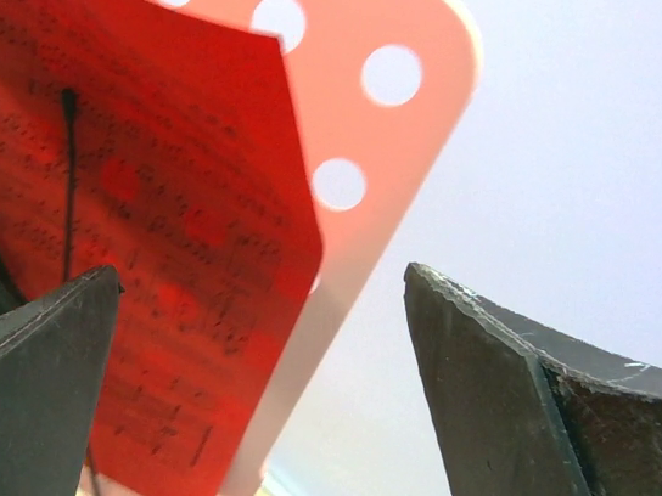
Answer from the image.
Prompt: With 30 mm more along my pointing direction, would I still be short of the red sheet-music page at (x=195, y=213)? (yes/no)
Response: Yes

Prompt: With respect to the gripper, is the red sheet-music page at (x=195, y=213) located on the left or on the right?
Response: left

